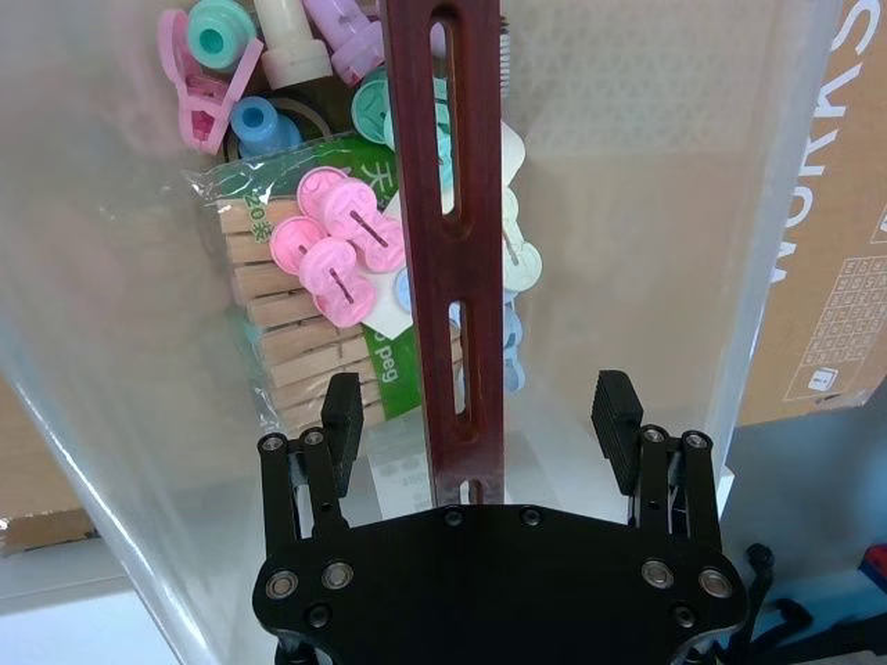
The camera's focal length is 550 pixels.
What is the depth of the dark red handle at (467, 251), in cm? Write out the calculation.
Actual size ≈ 1.9 cm
Opposite edges: (406, 252), (503, 251)
Size in pixels = sqrt((503 - 406)^2 + (252 - 251)^2) = 97 px
Depth = focal length * actual size / size in pixels = 550 * 1.9 / 97 = 10.8 cm
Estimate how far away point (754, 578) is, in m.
1.478
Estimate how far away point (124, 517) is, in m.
0.149
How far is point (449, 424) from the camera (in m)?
0.130
